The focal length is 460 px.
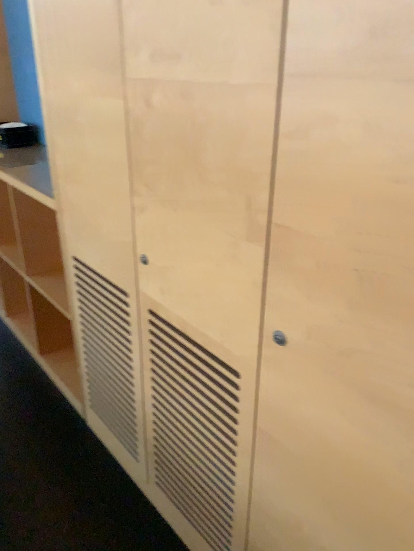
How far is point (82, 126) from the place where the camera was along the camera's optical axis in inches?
57.5

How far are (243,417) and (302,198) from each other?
24.6 inches

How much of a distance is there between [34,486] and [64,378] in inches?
25.1

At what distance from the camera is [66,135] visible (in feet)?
5.16

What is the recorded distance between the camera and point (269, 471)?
1117 millimetres

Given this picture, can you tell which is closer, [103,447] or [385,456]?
[385,456]

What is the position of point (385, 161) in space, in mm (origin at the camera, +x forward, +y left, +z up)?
(680, -267, 161)

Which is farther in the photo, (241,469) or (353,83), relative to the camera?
(241,469)

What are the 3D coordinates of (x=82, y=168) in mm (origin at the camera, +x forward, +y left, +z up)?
(1540, 417, 342)

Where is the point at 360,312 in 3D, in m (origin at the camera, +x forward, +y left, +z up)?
(0.78, -0.26, -0.07)

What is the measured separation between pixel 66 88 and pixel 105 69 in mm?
276

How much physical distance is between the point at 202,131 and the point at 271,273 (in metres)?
0.34

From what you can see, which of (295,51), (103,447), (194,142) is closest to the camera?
(295,51)

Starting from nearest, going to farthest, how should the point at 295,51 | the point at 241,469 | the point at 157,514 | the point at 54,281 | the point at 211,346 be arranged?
the point at 295,51 < the point at 211,346 < the point at 241,469 < the point at 157,514 < the point at 54,281

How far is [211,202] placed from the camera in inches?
40.1

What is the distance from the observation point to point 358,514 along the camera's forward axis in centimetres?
92

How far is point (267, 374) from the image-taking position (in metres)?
1.01

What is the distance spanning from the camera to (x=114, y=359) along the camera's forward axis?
5.80 feet

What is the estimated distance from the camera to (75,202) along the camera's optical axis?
5.45 feet

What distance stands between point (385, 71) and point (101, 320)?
1.38m

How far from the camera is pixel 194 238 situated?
111cm

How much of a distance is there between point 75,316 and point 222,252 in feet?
3.71

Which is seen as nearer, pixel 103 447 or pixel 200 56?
pixel 200 56
